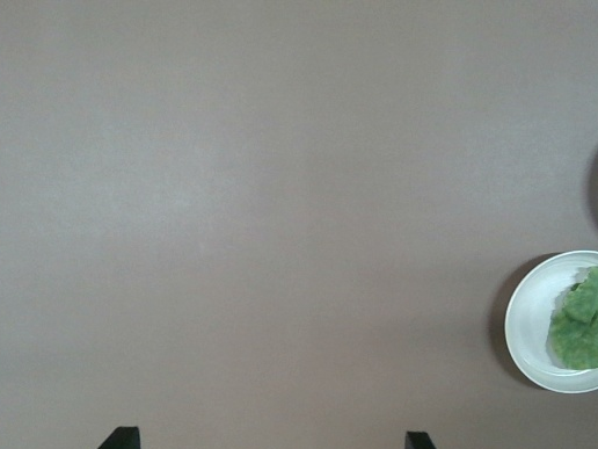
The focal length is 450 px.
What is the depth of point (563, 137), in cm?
59.3
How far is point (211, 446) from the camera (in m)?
0.659
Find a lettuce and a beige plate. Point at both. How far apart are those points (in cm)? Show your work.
Lettuce: pixel (588, 330), depth ≈ 61.2 cm
Beige plate: pixel (530, 313), depth ≈ 61.7 cm
Gap across the image ≈ 8.1 cm
Depth gap = 61.7 - 61.2 = 0.5 cm
Distance = √(gap across the image² + depth gap²) = √(8.1² + 0.5²) = 8.1 cm
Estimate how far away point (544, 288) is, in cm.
61.2
